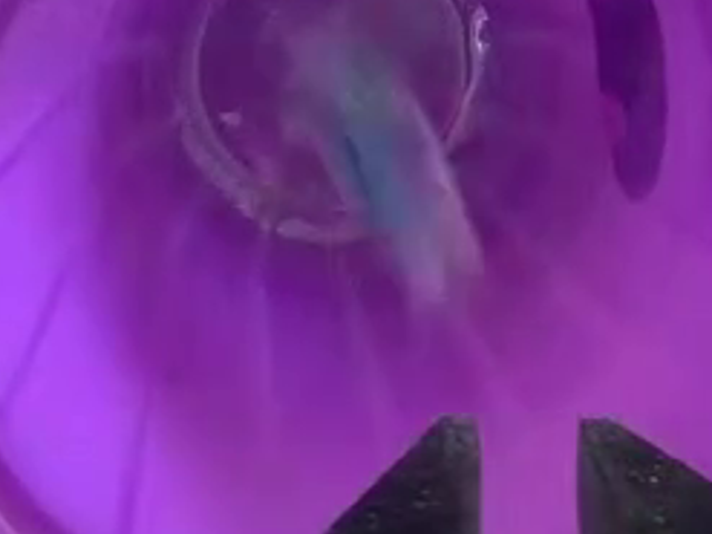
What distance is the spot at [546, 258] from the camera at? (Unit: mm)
I'd estimate 235 mm.
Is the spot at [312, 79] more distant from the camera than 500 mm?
no
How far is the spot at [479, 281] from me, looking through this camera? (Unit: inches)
About 9.6 in from the camera.
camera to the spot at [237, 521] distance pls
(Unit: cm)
Roughly 17.9 cm from the viewpoint.
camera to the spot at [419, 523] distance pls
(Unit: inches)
The spot at [419, 523] sits about 3.0 in away.
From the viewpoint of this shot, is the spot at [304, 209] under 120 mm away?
no
